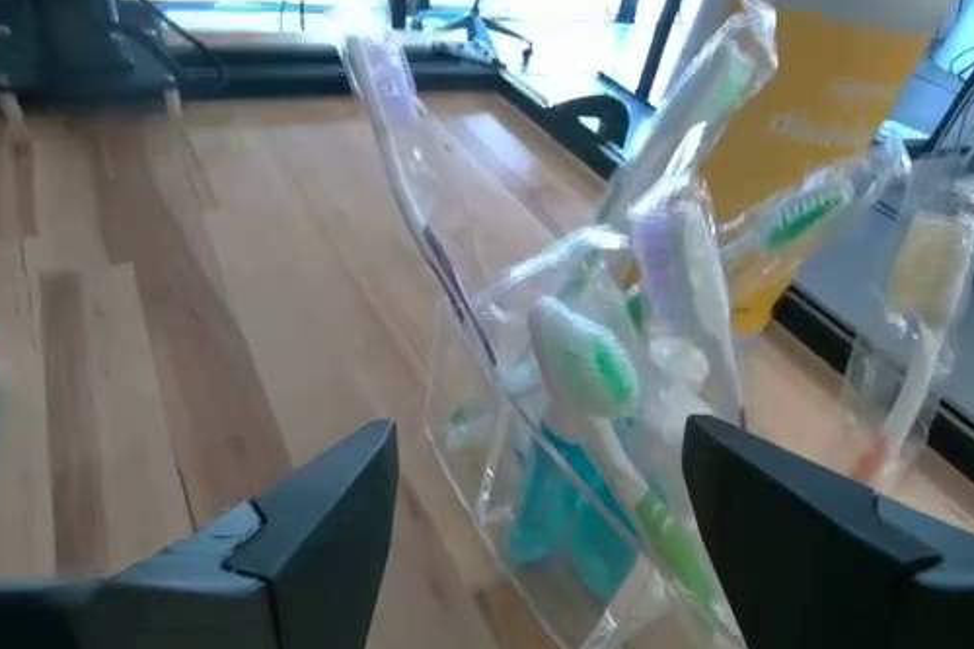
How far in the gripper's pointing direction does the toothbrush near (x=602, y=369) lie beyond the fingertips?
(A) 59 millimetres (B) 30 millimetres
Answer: B
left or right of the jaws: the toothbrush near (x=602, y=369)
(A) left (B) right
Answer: B
